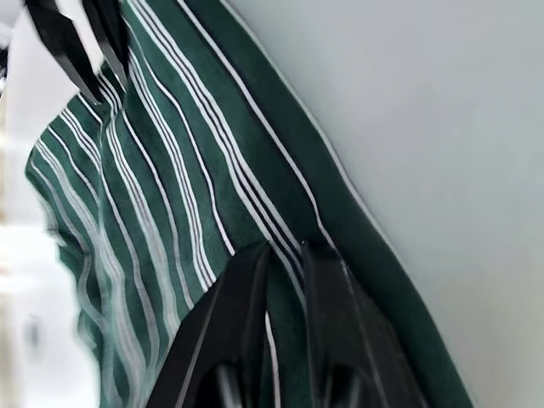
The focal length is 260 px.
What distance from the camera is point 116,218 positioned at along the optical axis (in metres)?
0.155

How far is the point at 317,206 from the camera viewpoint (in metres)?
0.090

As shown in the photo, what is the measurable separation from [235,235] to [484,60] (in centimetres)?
9.9

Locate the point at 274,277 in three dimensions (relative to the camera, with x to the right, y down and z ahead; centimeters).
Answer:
(-0.1, 2.1, 9.5)

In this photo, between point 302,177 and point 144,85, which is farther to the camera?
point 144,85

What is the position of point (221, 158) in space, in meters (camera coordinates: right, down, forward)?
(-0.024, -0.026, 0.107)

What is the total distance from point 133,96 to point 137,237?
82 mm

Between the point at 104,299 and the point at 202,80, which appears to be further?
the point at 104,299

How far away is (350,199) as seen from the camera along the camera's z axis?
0.087 meters

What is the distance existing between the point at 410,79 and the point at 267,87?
0.050m

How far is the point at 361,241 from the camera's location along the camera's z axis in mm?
85

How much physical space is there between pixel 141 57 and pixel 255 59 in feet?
0.294

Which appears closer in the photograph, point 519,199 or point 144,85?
point 519,199

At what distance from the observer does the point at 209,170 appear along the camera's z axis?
0.366 feet

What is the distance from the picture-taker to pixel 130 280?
152mm

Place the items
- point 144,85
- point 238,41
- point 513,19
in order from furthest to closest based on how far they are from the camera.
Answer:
point 144,85 > point 238,41 > point 513,19

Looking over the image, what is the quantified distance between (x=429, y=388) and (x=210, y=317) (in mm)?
74

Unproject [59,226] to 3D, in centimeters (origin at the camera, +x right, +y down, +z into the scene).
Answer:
(-18.7, 0.5, 22.0)

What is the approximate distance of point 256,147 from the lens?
99 mm

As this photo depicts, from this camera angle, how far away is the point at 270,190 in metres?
0.097

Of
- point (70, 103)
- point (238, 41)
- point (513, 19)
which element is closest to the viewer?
point (513, 19)

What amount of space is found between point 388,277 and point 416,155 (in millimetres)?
41

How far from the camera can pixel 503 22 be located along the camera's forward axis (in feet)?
0.244
